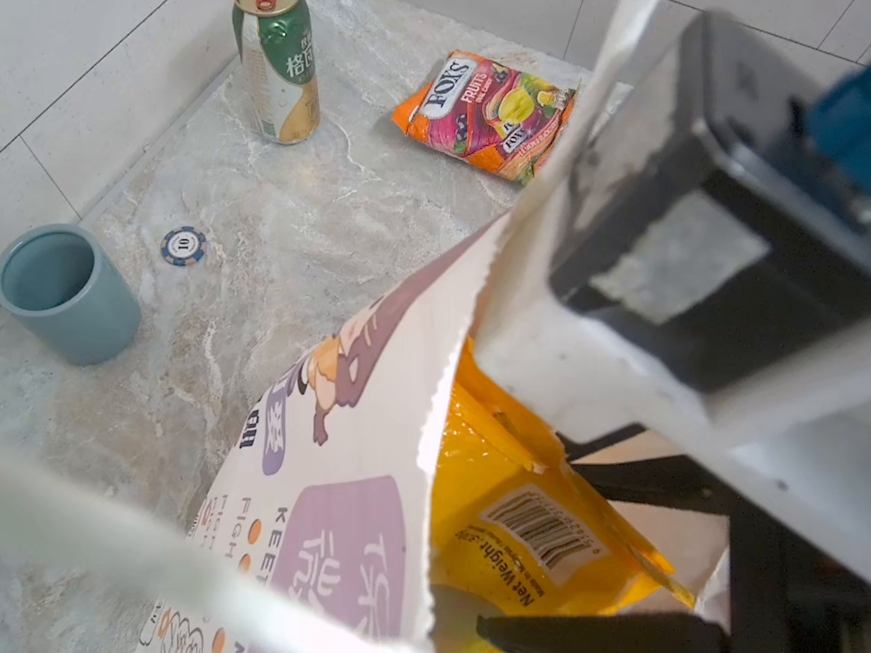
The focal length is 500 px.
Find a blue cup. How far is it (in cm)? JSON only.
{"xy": [99, 322], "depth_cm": 38.4}
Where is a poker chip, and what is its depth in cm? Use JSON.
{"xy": [184, 244], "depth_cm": 46.6}
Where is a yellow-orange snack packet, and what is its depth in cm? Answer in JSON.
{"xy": [489, 113], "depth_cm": 51.8}
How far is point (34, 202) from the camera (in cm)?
45.8
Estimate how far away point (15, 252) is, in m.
0.38
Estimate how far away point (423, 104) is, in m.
0.52
